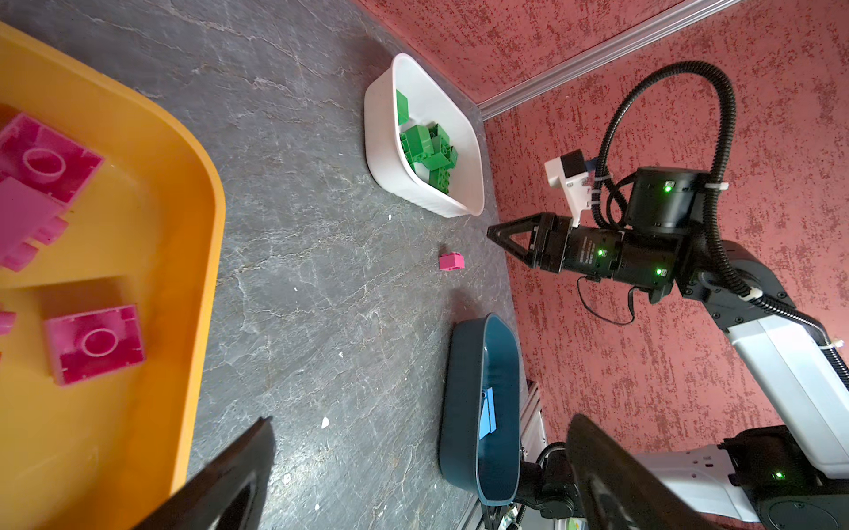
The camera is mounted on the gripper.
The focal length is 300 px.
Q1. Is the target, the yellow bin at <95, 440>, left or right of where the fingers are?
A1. From what I can see, left.

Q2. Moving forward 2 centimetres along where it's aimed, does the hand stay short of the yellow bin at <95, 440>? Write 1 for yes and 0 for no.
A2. 1

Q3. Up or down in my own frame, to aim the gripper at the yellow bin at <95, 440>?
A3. Go down.

